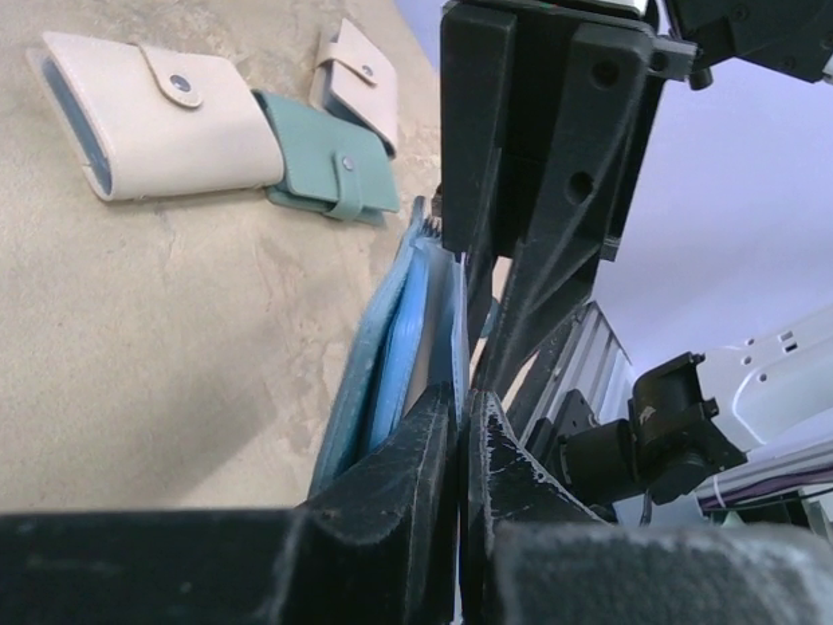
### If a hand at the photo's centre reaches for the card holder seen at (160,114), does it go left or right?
left

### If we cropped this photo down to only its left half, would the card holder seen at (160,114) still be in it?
yes

